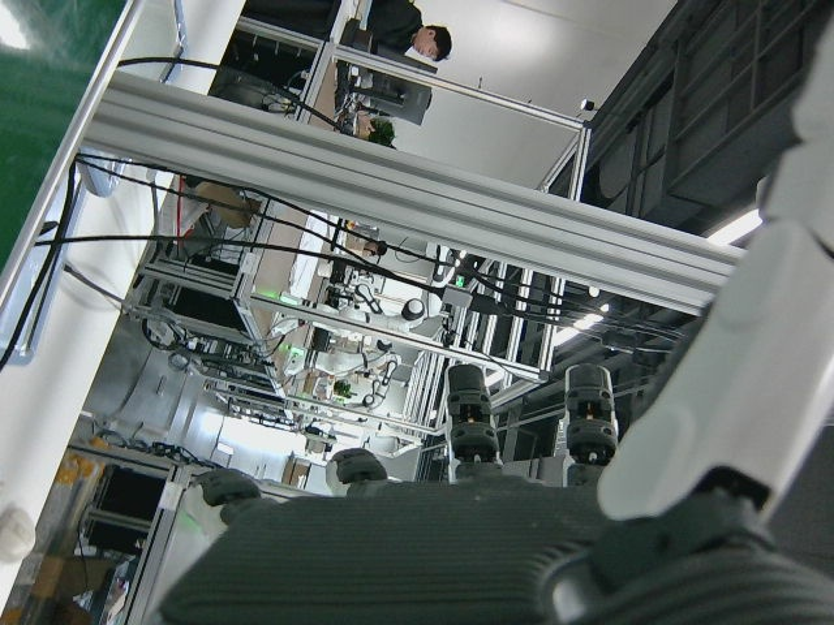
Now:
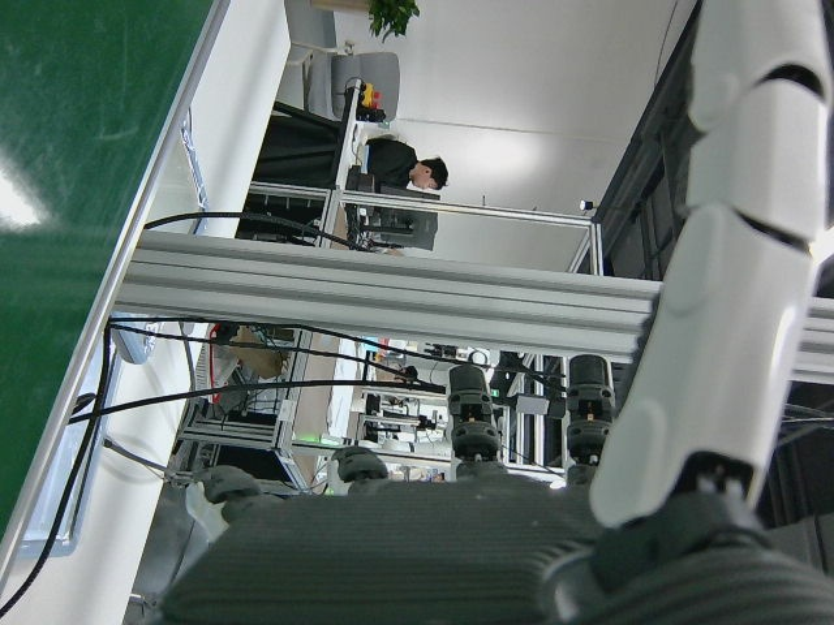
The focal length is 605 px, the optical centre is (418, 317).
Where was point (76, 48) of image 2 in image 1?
out of view
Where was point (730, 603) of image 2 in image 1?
on the gripper
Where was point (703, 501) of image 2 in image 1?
on the gripper
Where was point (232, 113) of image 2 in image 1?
out of view
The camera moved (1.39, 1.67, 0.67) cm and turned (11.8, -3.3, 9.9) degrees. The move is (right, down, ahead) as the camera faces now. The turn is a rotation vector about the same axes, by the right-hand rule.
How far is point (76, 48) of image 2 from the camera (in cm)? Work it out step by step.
Same point in image 1: out of view, so can't triangulate
Estimated depth ≈ 27.7 cm
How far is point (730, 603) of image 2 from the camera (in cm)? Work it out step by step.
Same point in image 1: it moves with the camera, so can't triangulate
Estimated depth ≈ 6.7 cm
